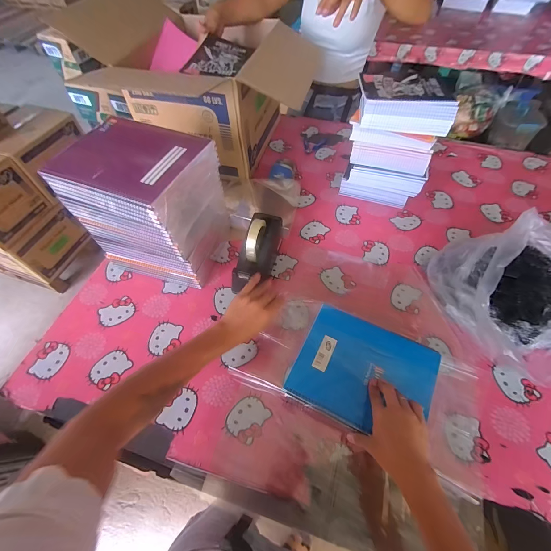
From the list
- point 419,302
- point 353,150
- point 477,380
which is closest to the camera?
point 477,380

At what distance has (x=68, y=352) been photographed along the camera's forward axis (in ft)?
2.034

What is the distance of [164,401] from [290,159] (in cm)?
86.7

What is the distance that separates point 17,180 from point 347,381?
183.2 cm

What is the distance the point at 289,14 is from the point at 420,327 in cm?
121.6

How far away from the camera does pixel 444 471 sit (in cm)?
48.4

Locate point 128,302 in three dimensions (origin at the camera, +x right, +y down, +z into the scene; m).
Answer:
(-0.367, 0.071, 0.684)

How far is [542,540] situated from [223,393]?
588 millimetres

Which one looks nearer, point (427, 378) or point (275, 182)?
point (427, 378)

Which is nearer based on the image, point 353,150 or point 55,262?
point 353,150

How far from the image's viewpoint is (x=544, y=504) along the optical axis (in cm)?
44.9

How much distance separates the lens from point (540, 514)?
441 mm

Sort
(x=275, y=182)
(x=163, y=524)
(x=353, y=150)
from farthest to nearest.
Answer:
1. (x=163, y=524)
2. (x=275, y=182)
3. (x=353, y=150)

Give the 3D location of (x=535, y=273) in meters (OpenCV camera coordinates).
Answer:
(0.521, -0.003, 0.548)

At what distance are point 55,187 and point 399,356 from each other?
745 mm

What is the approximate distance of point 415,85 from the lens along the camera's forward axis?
26.35 inches

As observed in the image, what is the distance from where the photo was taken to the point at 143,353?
60.5 cm

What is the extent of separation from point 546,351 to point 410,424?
1.302ft

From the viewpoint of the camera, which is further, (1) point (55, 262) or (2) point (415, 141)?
(1) point (55, 262)

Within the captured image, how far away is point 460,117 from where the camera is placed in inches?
75.46

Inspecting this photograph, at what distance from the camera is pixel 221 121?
778mm

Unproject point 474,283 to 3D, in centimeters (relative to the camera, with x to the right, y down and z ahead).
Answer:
(42.2, 1.8, 57.8)

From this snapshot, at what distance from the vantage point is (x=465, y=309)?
23.18 inches
